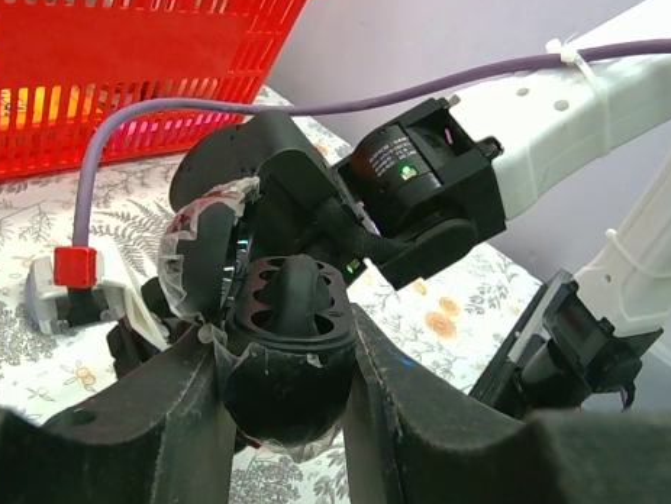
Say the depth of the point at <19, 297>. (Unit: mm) 434 mm
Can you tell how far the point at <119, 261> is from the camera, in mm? 280 mm
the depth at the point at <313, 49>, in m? 0.908 m
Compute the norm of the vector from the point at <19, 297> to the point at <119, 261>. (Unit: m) 0.212 m
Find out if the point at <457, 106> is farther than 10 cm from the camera yes
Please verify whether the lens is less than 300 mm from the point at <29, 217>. no
